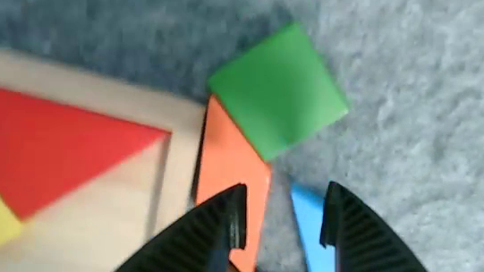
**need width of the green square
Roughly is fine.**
Approx. 35 millimetres.

